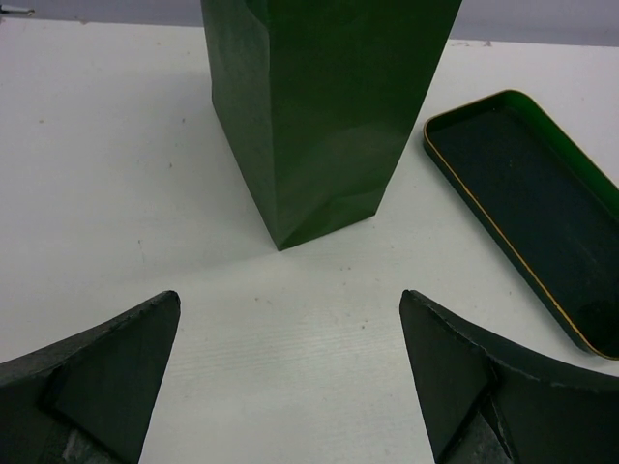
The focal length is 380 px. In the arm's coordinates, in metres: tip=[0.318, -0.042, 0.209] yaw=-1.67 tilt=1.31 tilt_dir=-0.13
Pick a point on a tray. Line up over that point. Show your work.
Tray: pixel (545, 202)
Going straight down, the gripper lands at: (278, 366)
Error right in the picture ≈ 0.306 m
Error up in the picture ≈ 0.186 m
Picture right, in the arm's axes = (cos(yaw), sin(yaw)) = (cos(-1.67), sin(-1.67)) = (-0.099, -0.995)
Picture up, in the arm's axes = (-sin(yaw), cos(yaw)) = (0.995, -0.099)
Move = error right × picture right + error up × picture up = 0.306 × (-0.099, -0.995) + 0.186 × (0.995, -0.099) = (0.155, -0.323) m
Goal = tip + move = (0.318, -0.042) + (0.155, -0.323) = (0.473, -0.365) m
Distance to move = √(0.155² + (-0.323)²) = 0.358 m
Lined up to begin with (within 0.02 m)? 0.358 ≥ 0.02, so no
